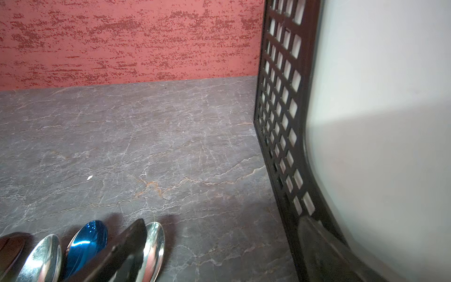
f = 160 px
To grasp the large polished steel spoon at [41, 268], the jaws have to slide left.
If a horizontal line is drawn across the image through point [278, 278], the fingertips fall above it.
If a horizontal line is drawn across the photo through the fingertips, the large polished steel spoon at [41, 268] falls below it.
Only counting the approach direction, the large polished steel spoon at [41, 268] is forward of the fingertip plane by 1.6cm.
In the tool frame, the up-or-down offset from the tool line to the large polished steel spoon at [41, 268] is 7.7cm down.
